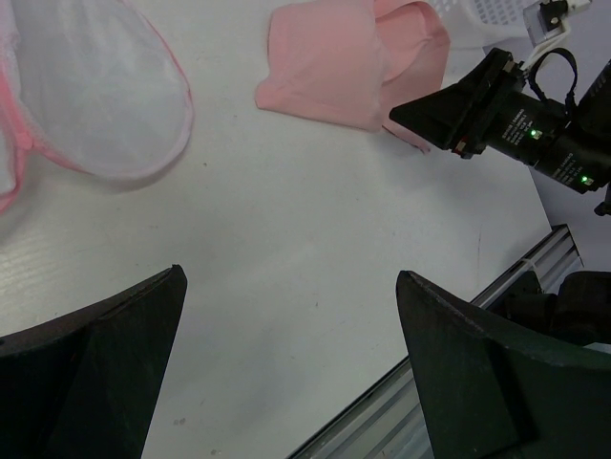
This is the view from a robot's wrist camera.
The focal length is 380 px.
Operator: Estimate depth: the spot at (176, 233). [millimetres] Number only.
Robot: 328
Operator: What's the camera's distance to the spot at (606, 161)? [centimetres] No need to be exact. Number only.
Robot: 32
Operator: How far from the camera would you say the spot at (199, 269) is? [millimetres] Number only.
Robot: 334
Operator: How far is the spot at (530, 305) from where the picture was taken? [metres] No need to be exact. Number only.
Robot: 0.52
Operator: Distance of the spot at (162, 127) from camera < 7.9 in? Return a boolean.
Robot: false
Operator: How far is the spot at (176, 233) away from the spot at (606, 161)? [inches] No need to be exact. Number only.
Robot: 15
